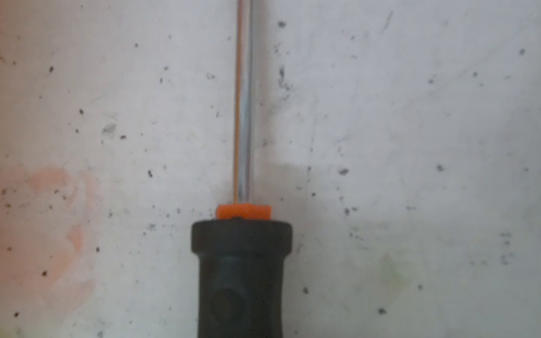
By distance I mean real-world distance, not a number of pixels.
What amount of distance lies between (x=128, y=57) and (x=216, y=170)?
43 mm

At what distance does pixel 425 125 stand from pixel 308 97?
0.032 m

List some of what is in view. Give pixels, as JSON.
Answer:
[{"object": "screwdriver", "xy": [241, 308]}]

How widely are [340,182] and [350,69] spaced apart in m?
0.030

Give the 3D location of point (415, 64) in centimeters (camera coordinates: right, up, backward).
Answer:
(3.9, 2.6, -10.7)

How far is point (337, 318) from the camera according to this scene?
0.318 feet

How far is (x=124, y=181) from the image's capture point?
0.106 m

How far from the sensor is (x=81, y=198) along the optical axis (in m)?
0.106

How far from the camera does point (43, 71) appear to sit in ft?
0.369

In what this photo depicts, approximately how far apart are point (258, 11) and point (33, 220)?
3.54 inches

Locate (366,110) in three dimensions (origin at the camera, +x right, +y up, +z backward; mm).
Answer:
(26, 15, -106)

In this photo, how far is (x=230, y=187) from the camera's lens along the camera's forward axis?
0.338ft

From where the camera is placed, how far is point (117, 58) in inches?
4.41

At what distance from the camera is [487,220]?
100 millimetres

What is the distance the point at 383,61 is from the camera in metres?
0.107
